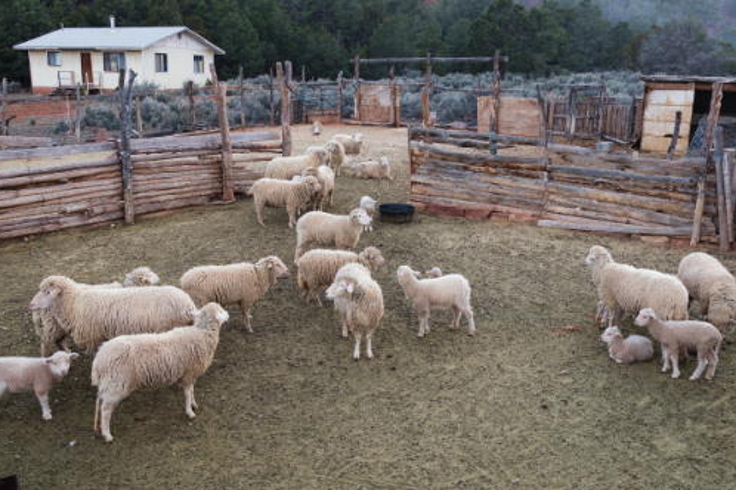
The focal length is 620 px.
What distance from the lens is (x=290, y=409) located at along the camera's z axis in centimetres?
607

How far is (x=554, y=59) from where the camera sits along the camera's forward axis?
137 feet

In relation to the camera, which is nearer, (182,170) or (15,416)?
(15,416)

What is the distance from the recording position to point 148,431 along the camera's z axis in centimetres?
572

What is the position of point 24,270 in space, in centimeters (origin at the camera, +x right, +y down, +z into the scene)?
(-533, 40, 975)

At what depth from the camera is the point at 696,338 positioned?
6.24 m

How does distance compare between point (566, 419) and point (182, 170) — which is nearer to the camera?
point (566, 419)

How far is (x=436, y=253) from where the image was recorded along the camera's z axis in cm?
1026

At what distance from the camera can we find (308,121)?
26.9 metres

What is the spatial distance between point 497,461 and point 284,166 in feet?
30.8

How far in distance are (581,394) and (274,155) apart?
12131 mm

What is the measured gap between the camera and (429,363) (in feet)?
22.7

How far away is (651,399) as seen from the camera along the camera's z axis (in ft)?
19.9

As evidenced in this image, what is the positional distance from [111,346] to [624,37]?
152ft

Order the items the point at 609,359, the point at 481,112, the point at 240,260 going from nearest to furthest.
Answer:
the point at 609,359, the point at 240,260, the point at 481,112

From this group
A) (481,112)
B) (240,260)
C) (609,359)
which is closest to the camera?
(609,359)

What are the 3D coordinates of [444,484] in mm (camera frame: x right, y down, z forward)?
(604, 1902, 4953)

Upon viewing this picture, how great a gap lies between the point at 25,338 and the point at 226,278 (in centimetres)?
248

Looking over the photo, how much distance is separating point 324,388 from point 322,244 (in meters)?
3.85

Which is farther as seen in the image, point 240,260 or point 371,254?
point 240,260

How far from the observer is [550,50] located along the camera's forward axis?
39.9 metres

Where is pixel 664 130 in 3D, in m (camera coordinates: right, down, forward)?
(8.86, -3.43, 18.45)

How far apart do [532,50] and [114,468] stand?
40.0m
